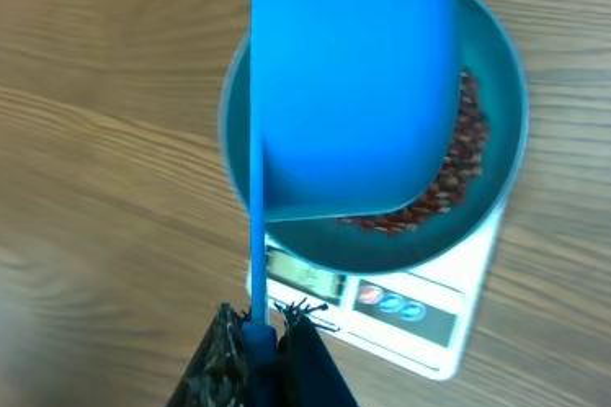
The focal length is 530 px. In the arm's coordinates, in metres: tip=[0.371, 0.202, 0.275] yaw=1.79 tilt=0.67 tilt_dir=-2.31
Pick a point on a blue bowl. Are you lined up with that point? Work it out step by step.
Blue bowl: pixel (345, 249)
Spot straight below the gripper: (434, 253)
Offset right in the picture ~ -0.054 m
Offset up in the picture ~ -0.002 m
Picture right, in the arm's axes = (cos(yaw), sin(yaw)) = (cos(1.79), sin(1.79)) = (-0.217, 0.976)
Picture up, in the arm's axes = (-sin(yaw), cos(yaw)) = (-0.976, -0.217)
Move = offset right * picture right + offset up * picture up = -0.054 * (-0.217, 0.976) + (-0.002) * (-0.976, -0.217) = (0.014, -0.052) m
Target = tip + move = (0.371, 0.202) + (0.014, -0.052) = (0.385, 0.150) m
Length of the move = sqrt(0.014**2 + (-0.052)**2) = 0.054 m
Lined up (within 0.02 m)? 0.054 >= 0.02, so no
